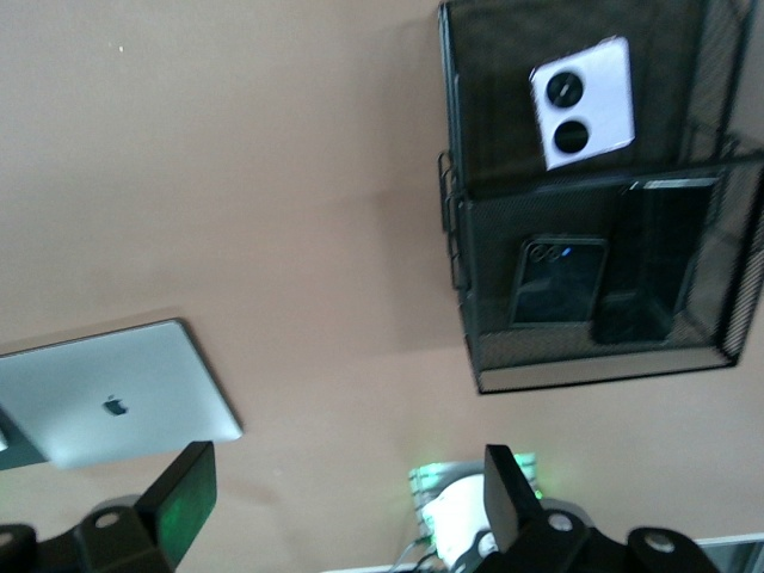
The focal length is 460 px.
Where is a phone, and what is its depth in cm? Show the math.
Location: (558, 275)
Opposite edges: (515, 281), (599, 281)
Size in pixels = 599 - 515 = 84 px
Physical size ~ 7.5 cm
Depth = focal length * physical size / size in pixels = 460 * 7.5 / 84 = 41.1 cm
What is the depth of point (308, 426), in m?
0.68
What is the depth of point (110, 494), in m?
0.75
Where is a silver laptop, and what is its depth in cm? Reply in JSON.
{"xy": [131, 393], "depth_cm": 63.3}
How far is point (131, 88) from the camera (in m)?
0.45
